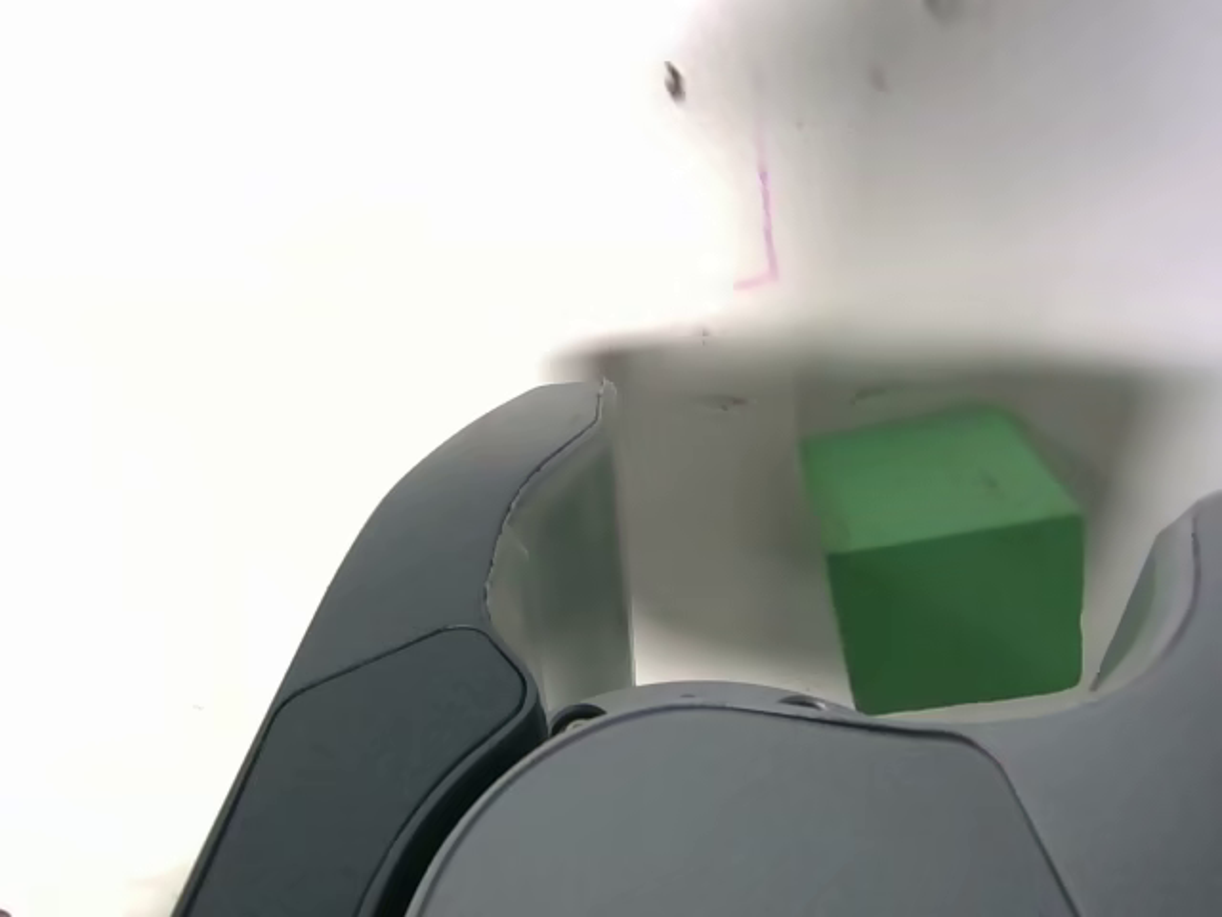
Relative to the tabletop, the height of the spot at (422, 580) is 8.1 centimeters.
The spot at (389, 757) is 10.1 centimeters above the tabletop.
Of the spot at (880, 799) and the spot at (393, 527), the spot at (880, 799) is higher.
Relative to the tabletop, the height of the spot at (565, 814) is 10.8 centimeters.
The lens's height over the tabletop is 14.1 centimeters.
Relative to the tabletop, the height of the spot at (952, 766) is 10.3 centimeters.
